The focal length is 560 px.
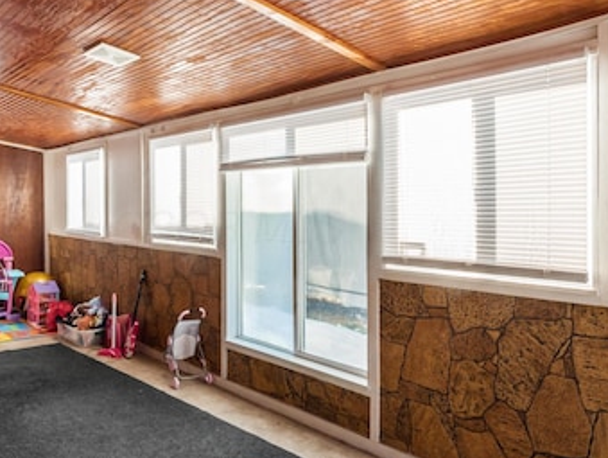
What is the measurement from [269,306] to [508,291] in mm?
2017

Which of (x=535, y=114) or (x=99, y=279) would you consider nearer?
(x=535, y=114)

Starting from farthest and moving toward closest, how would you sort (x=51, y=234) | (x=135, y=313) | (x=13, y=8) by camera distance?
(x=51, y=234) > (x=135, y=313) > (x=13, y=8)

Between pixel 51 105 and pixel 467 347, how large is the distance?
4.07 meters

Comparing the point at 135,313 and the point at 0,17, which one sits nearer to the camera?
the point at 0,17

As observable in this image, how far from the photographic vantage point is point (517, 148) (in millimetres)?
2894

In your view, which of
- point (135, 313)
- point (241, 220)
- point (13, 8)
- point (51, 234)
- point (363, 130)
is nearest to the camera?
point (13, 8)

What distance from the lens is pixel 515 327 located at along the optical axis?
2.89m

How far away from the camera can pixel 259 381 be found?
14.1 feet

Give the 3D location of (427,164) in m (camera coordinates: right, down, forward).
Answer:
(0.67, -0.36, 3.26)

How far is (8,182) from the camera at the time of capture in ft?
23.9

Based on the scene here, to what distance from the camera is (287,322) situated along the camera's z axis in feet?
14.0

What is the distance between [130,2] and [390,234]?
6.39 ft

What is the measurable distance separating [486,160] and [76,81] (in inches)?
118

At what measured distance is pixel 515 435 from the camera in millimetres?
2897

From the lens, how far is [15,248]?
7.43 m

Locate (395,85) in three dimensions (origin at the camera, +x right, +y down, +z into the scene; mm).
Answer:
(515, -840, 3371)

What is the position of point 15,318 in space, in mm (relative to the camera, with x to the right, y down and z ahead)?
(-3772, 1173, 6842)

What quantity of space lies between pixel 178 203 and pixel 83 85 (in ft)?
4.68

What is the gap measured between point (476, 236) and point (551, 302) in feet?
1.59

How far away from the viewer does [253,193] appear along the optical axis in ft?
14.9

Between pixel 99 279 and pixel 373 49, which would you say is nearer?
pixel 373 49

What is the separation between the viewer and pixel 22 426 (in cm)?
354
